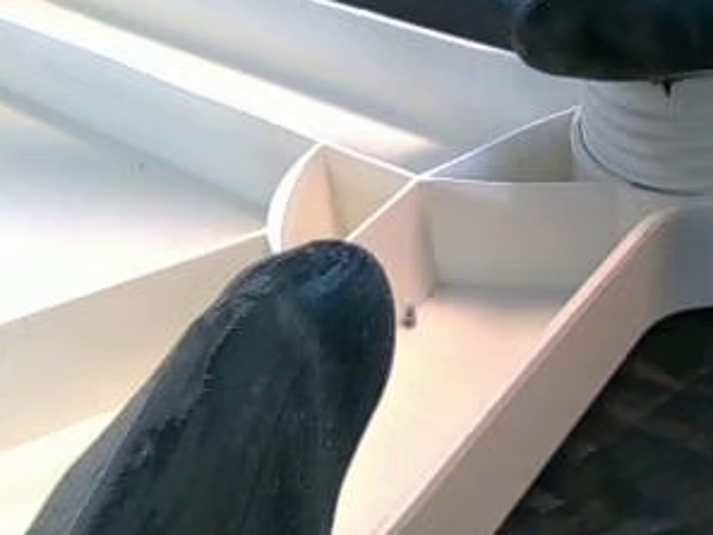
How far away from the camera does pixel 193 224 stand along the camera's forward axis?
259 millimetres

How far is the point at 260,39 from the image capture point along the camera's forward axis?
0.307m

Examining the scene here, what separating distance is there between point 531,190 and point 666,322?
42 mm

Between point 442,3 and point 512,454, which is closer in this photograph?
point 512,454

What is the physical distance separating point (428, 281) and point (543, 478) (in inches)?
2.16

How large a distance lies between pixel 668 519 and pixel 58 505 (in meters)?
0.138

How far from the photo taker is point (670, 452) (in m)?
0.189

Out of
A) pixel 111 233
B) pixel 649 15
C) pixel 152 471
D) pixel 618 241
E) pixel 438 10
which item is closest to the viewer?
pixel 152 471

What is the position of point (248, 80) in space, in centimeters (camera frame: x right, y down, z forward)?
(-3.4, -6.0, 31.6)

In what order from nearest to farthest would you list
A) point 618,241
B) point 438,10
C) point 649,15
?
point 649,15
point 618,241
point 438,10

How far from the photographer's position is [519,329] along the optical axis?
21.4cm

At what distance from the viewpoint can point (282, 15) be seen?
29.7 cm

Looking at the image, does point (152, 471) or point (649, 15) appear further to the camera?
point (649, 15)

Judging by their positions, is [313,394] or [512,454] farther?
[512,454]

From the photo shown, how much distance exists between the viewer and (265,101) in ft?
1.012

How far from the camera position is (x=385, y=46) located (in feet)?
0.891

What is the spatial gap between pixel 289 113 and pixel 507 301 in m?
0.111

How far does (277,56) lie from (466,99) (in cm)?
7.5

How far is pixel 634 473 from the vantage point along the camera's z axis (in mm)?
188

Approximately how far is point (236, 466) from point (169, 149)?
0.222 metres

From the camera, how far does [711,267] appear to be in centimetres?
20.3

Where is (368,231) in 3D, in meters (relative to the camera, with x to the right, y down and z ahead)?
(0.003, -0.008, 0.210)

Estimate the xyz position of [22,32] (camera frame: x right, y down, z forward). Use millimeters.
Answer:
(-101, -73, 315)
